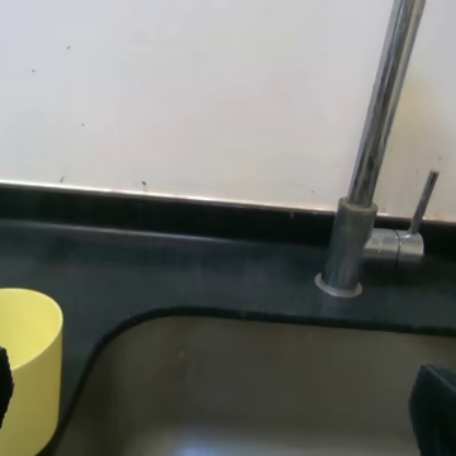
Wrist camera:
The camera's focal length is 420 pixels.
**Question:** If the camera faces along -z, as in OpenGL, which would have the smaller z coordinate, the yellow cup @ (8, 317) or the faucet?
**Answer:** the faucet

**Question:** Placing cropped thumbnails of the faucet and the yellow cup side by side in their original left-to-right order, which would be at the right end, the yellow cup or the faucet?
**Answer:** the faucet

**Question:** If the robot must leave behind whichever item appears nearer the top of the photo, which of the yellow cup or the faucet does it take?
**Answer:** the yellow cup

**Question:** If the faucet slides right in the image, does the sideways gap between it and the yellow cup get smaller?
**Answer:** no

